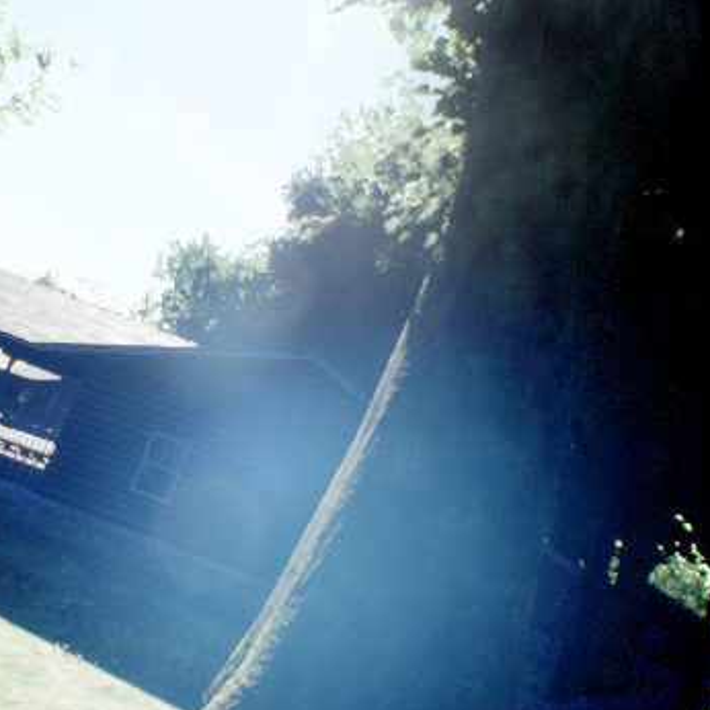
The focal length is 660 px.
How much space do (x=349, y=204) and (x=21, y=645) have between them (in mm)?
26009

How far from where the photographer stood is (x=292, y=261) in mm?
30707

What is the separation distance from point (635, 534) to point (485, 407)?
25.4 m

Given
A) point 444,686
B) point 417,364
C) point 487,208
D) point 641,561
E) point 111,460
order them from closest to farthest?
point 444,686
point 417,364
point 487,208
point 111,460
point 641,561

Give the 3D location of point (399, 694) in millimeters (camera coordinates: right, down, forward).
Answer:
(397, 3303, 6337)

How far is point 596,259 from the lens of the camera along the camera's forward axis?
26.4 ft

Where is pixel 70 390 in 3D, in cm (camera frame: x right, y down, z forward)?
(-2712, 350, 5880)

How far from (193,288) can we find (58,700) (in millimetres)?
24870

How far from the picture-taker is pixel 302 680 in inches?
233

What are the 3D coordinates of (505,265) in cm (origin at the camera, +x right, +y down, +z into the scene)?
(156, -93, 758)

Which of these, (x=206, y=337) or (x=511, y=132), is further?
(x=206, y=337)

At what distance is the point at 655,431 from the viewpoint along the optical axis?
2273 centimetres

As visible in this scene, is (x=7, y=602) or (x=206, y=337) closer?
(x=7, y=602)

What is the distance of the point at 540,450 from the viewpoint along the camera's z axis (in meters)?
7.26

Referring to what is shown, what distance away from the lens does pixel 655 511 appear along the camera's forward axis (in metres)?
29.1

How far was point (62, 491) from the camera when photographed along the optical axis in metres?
14.8

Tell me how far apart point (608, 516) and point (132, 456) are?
12396mm

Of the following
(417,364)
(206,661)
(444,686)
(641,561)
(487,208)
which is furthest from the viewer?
(641,561)

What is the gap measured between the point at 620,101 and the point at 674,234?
14.6 meters

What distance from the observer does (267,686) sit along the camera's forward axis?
18.8ft

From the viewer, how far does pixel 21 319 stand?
16.0 metres

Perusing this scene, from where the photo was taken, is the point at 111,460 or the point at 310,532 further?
the point at 111,460

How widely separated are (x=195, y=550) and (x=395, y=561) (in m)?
10.2
